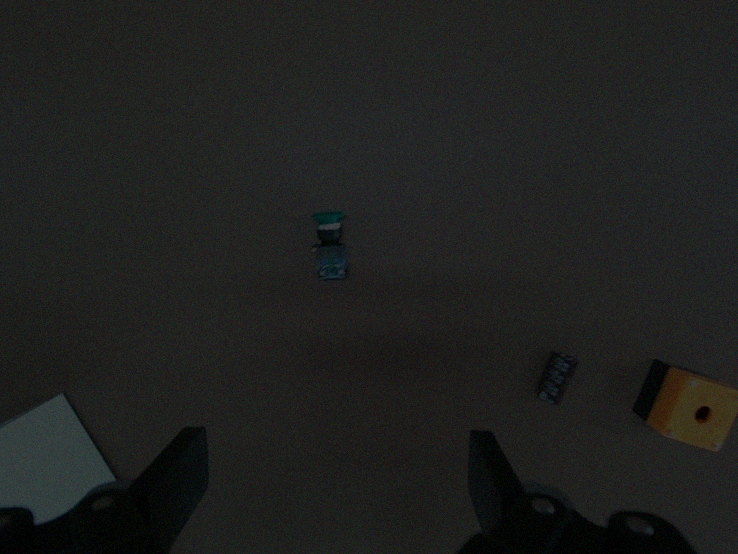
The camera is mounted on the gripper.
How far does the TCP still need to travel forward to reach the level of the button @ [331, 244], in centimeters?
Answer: 37.2 centimetres
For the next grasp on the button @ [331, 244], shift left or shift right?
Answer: left
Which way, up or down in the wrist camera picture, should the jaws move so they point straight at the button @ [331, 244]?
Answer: up
